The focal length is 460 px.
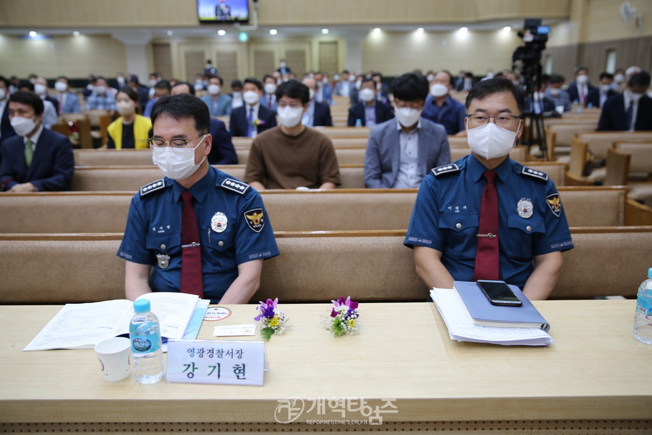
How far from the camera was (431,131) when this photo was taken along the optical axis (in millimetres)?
3207

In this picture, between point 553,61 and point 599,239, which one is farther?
point 553,61

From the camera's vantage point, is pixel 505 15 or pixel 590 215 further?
pixel 505 15

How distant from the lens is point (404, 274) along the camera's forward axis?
2.05 metres

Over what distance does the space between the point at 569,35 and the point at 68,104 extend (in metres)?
14.5

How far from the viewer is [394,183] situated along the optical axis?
3.29m

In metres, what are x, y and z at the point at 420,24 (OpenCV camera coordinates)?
(3.11, -6.34, 14.97)

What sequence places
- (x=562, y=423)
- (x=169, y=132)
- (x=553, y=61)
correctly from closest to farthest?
(x=562, y=423) → (x=169, y=132) → (x=553, y=61)

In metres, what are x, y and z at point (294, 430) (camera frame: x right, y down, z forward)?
(-0.08, 0.53, 1.14)

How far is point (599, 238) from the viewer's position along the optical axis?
6.73ft

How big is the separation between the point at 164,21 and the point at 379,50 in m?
8.10

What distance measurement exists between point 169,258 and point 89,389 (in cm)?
75

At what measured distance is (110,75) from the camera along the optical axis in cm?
1833

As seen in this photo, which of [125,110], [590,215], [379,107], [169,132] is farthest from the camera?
[379,107]

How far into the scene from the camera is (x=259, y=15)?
1458 cm

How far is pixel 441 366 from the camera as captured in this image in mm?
1196

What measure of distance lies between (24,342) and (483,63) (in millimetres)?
19296

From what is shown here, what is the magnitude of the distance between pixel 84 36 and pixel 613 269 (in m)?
20.6

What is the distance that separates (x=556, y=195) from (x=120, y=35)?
17.8 m

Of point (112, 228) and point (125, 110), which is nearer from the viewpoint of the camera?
point (112, 228)

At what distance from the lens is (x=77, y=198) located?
2.72 meters

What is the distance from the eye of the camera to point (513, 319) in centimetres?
130

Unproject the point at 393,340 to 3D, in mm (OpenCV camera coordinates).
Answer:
(196, 357, 1321)
